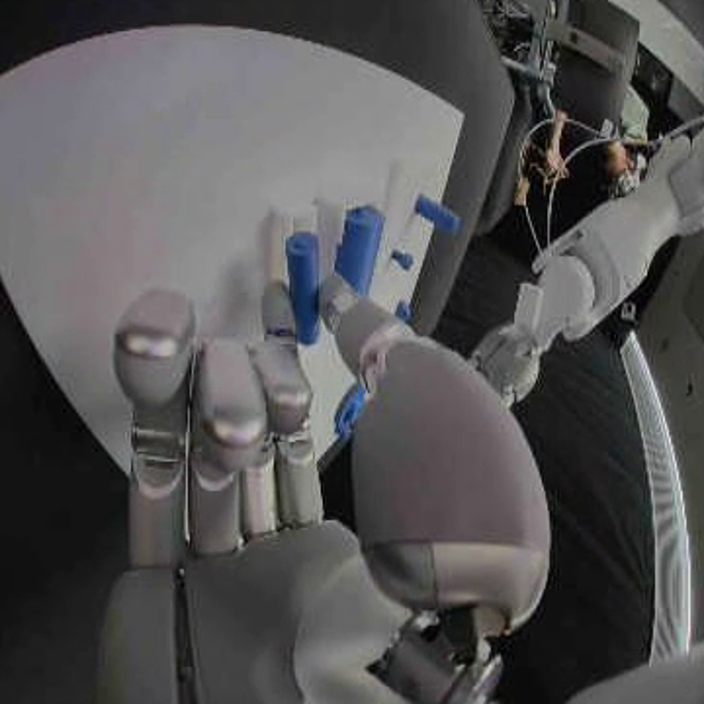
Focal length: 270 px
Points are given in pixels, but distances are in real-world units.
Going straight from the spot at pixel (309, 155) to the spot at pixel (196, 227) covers 0.066 m.
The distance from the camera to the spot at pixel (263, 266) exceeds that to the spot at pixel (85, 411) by 0.060 m.
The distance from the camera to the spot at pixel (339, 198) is 0.154 m.
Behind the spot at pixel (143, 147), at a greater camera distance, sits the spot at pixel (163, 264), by 0.025 m.
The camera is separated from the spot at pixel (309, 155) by 0.121 m.
